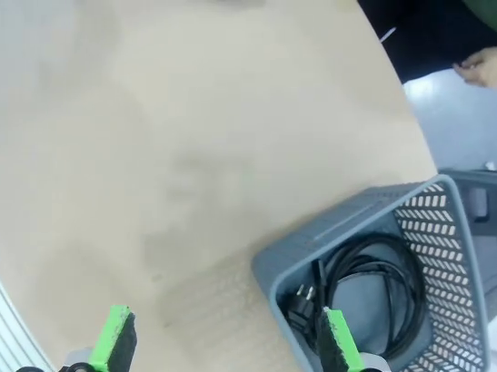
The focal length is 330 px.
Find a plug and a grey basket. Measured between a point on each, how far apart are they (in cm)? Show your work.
Plug: at (301, 306), depth: about 36.6 cm
Grey basket: at (423, 212), depth: about 35.7 cm
Difference in the image plane: about 18.2 cm
Depth difference = 36.6 - 35.7 = 0.9 cm
Distance = sqrt(difference in the image plane^2 + depth difference^2) = sqrt(18.2^2 + 0.9^2) = 18.2 cm
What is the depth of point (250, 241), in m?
0.383
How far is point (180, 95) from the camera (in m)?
0.348
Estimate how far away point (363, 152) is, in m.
0.402
